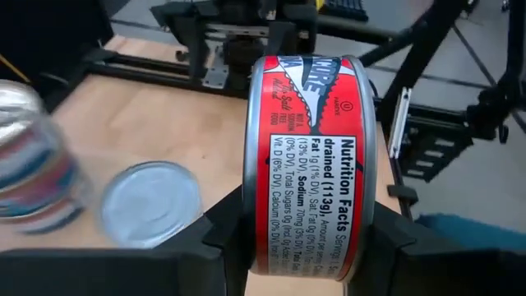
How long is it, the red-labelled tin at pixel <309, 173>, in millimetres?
It comes to about 71 mm.
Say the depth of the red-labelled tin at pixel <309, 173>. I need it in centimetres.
I'd estimate 7.3 cm.
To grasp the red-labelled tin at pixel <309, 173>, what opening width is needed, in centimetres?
I'd estimate 3.7 cm.
